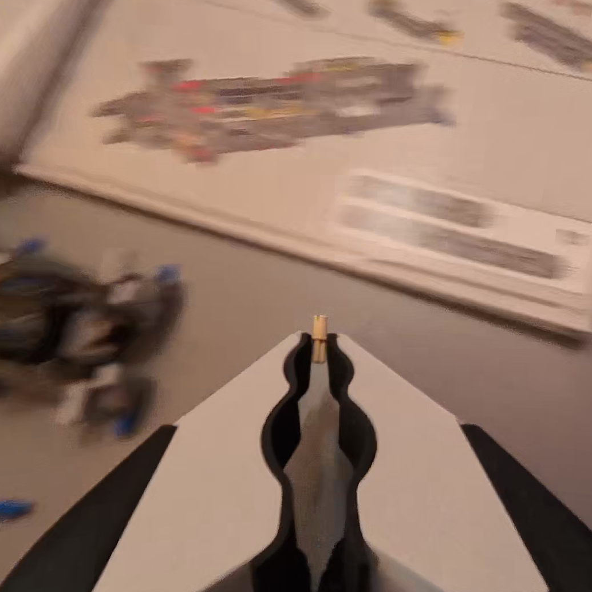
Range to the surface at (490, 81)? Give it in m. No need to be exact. Depth: 0.21 meters.
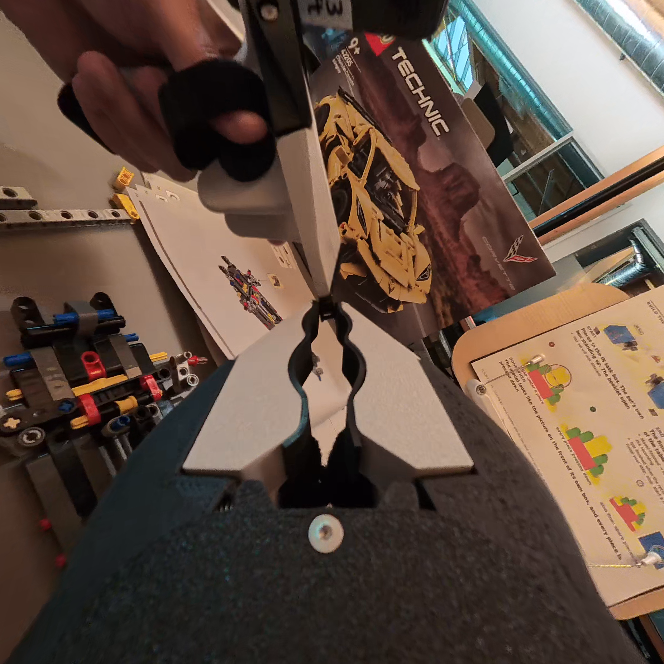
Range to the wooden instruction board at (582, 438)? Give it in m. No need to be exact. Depth: 0.34 meters.
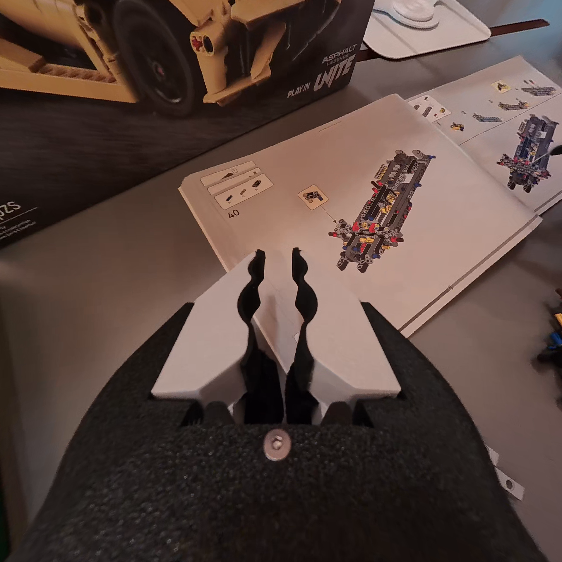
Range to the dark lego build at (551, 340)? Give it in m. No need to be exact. Depth: 0.20 meters.
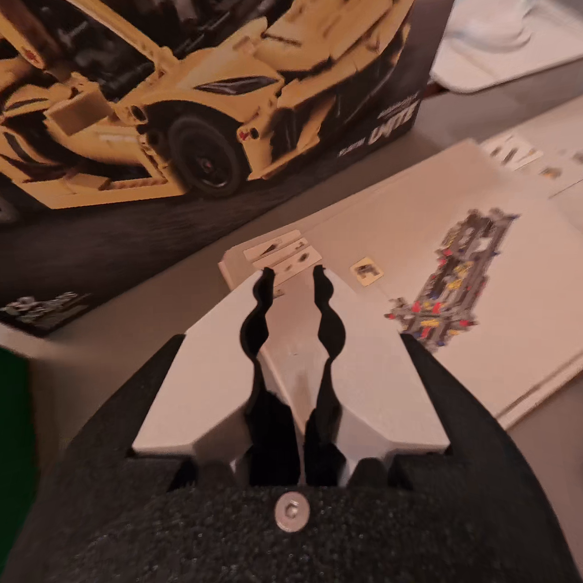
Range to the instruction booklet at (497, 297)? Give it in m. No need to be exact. Depth: 0.22 meters.
